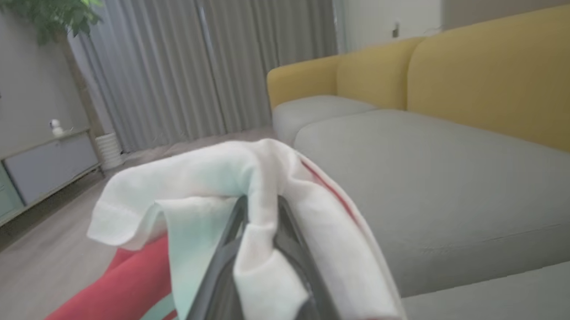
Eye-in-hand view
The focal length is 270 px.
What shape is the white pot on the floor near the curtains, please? It is roughly cylindrical.
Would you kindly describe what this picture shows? A gripper holds a bunched white, red and pale green cloth in a living room, with a grey and yellow sofa on the right, grey curtains behind, and a low cabinet and a plant on the left.
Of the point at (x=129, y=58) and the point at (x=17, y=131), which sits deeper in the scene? point at (x=129, y=58)
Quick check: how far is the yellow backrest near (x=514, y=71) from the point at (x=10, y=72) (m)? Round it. 3.1
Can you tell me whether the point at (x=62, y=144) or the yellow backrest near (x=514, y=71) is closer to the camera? yellow backrest near (x=514, y=71)
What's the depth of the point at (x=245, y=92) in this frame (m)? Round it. 3.4
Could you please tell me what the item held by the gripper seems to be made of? It seems to be made of soft fabric.
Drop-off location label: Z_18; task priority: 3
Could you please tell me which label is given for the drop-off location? Z_18
